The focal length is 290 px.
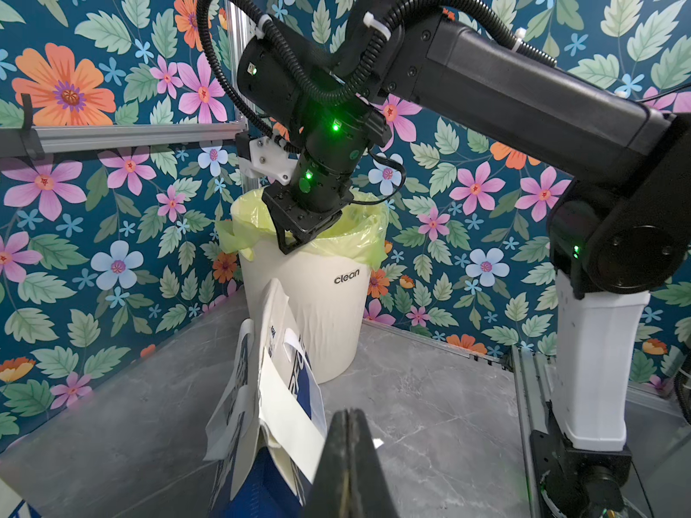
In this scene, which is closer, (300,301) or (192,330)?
(300,301)

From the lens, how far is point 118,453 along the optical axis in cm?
44.3

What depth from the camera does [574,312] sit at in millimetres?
266

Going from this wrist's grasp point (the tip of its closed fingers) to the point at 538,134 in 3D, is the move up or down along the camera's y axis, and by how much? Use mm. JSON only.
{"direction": "up", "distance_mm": 139}

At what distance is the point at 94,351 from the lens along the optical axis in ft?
1.735

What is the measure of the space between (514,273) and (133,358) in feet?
2.695

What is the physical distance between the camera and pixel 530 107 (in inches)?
8.15

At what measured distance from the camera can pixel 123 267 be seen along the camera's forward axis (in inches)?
21.58

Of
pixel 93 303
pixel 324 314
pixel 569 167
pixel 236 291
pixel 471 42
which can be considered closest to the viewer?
pixel 471 42

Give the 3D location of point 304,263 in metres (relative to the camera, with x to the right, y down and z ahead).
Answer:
(-0.058, 0.006, 0.410)

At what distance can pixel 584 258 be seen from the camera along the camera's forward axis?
0.231 meters

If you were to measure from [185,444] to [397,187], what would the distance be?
0.600 meters

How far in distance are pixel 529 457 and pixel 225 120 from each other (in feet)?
2.877

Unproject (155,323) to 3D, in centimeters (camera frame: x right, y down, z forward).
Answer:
(-40.2, 12.8, 62.6)

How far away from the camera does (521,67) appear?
0.655 feet

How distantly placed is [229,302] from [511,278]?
0.708 m

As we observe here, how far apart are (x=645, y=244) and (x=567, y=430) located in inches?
8.45

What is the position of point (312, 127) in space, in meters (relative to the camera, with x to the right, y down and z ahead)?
(-0.029, -0.108, 0.257)

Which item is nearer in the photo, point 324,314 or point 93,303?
point 324,314

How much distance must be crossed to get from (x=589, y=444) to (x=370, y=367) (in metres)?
0.384

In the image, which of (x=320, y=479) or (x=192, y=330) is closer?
(x=320, y=479)

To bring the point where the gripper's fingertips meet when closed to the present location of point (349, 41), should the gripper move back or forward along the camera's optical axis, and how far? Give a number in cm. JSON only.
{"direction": "forward", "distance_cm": 12.4}

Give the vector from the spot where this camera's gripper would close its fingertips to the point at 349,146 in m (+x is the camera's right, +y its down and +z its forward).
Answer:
(0.001, -0.143, 0.160)

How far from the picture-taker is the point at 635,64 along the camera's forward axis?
44.7cm

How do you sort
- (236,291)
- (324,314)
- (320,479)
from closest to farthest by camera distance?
(320,479)
(324,314)
(236,291)

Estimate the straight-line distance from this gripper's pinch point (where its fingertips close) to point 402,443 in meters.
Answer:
0.462

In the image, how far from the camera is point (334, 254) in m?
0.414
